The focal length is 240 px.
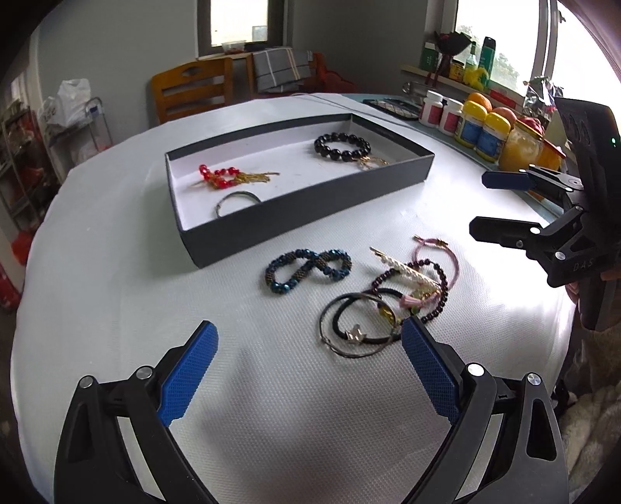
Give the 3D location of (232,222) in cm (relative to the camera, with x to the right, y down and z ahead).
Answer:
(-5.5, -2.4, 16.4)

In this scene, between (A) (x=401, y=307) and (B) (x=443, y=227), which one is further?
(B) (x=443, y=227)

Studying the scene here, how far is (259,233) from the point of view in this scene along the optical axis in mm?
188

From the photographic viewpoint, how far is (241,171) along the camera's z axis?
26.9 cm

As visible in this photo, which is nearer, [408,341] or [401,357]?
[408,341]

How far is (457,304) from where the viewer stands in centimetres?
16.4

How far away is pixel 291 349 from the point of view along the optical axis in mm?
140

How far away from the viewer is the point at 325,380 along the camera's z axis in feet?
0.421

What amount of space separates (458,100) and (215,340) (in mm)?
1110

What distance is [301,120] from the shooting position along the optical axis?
0.308 meters

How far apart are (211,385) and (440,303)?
166 mm

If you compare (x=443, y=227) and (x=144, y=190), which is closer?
(x=443, y=227)

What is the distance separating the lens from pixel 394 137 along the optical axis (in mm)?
294

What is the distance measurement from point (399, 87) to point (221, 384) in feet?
4.265

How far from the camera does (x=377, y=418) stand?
0.112 metres

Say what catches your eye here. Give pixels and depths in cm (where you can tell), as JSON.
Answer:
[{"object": "figure eight", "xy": [309, 267], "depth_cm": 17.6}, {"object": "black bead bracelet", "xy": [342, 146]}, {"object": "thin ring", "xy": [237, 201]}, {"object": "dark grey box", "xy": [311, 201], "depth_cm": 19.5}, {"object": "purple bead bracelet", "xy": [444, 292]}, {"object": "pink cord bracelet", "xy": [446, 252]}]

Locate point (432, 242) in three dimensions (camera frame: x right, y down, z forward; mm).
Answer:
(115, -13, 204)

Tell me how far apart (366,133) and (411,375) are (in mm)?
342
